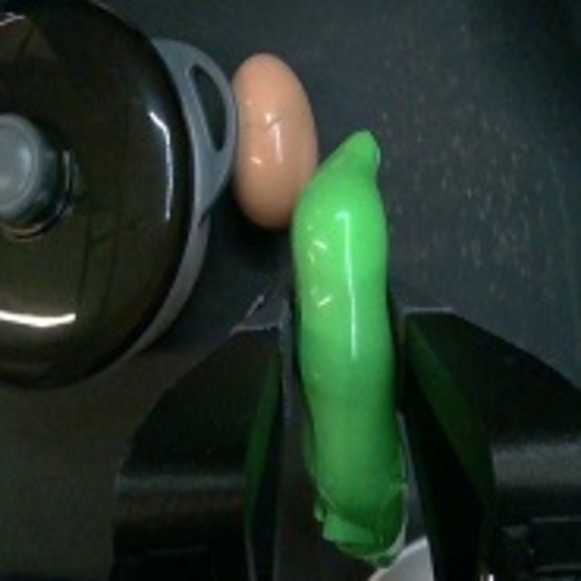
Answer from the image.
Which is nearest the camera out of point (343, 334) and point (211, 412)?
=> Point (211, 412).
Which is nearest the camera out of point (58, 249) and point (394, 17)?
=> Point (58, 249).
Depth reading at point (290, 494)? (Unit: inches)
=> 9.1 inches.
